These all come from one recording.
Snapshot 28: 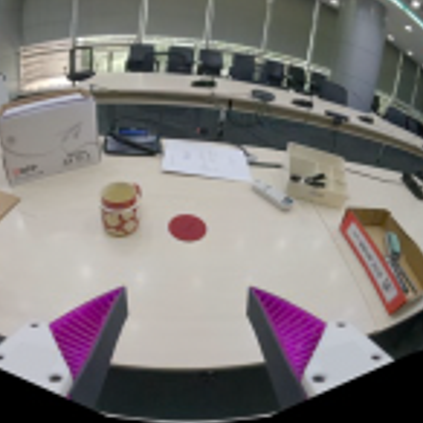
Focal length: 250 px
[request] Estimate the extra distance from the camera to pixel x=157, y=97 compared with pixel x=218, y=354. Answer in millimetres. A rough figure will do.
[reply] 1407
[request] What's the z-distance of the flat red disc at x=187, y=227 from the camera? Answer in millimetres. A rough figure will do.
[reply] 601
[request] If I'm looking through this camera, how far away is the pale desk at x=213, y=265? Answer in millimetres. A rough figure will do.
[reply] 523
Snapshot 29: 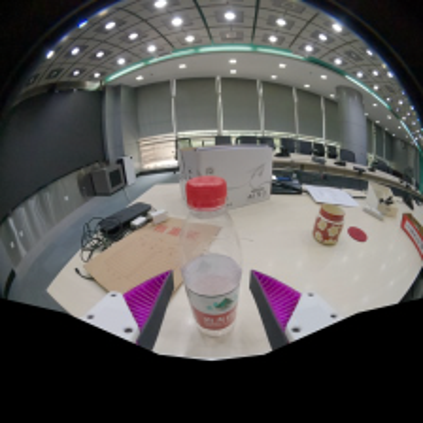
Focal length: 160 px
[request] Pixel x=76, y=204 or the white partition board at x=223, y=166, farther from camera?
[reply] pixel x=76, y=204
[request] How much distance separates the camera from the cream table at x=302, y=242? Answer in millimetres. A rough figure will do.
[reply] 396
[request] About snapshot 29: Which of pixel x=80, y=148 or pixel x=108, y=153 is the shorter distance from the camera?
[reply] pixel x=80, y=148
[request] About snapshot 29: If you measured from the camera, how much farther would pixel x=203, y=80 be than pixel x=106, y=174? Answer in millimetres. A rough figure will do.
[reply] 883
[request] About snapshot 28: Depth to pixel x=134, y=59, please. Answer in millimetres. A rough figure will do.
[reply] 3841
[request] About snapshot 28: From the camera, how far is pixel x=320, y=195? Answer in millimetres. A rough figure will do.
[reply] 754
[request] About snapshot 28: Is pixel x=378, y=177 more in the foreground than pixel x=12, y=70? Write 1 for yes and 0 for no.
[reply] 1
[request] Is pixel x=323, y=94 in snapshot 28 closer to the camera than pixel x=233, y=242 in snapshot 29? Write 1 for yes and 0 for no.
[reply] 0
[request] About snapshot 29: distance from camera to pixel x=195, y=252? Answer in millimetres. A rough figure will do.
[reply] 135
